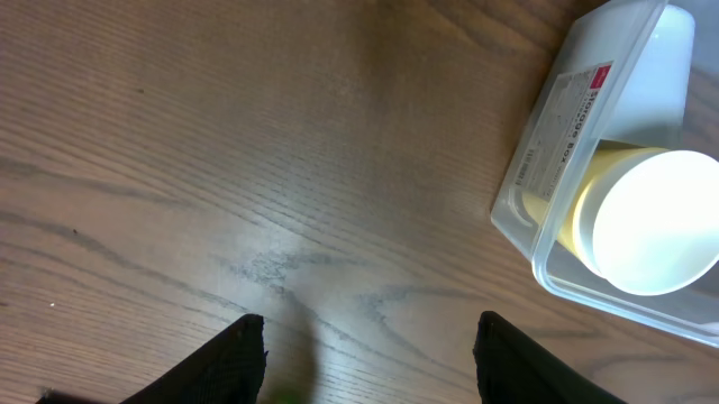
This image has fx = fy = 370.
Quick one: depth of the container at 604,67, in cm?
19.2 centimeters
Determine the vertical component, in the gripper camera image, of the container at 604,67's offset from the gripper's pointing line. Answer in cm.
5.2 centimeters up
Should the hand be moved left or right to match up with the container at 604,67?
right
